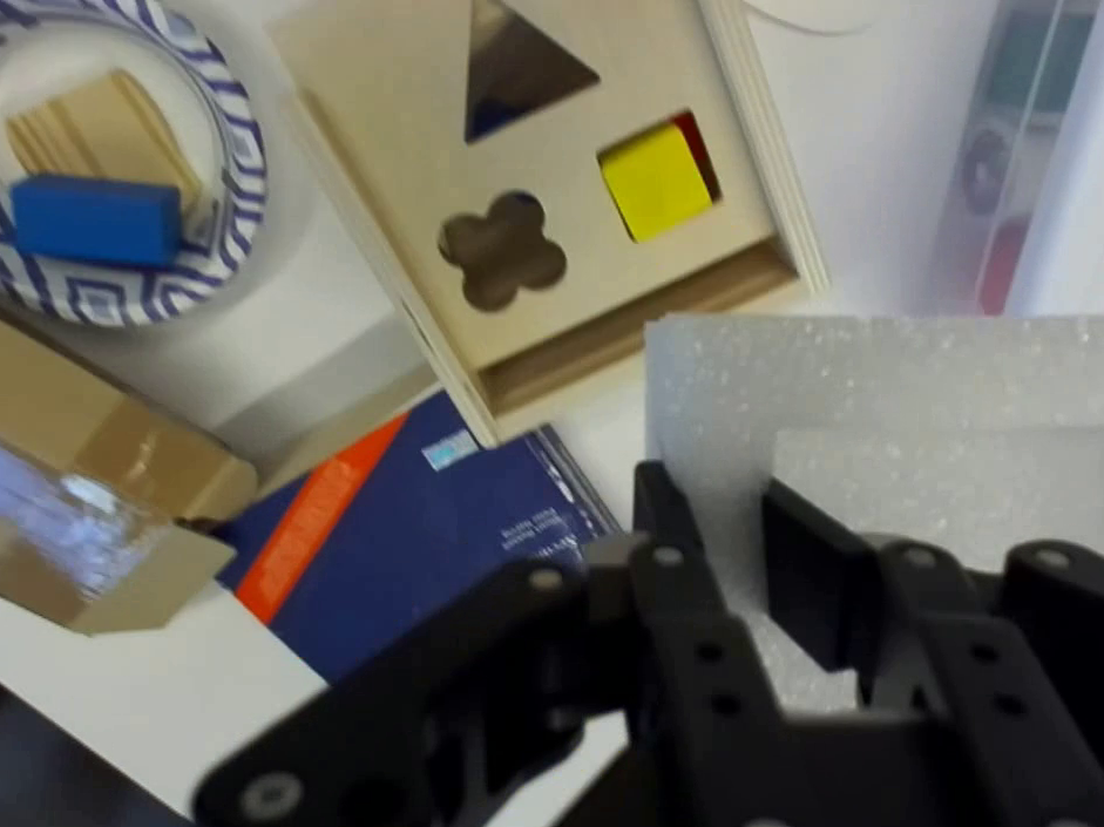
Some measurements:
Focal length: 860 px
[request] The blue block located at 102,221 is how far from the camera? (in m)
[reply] 0.364 metres.
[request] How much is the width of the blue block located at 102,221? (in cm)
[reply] 3.4 centimetres.
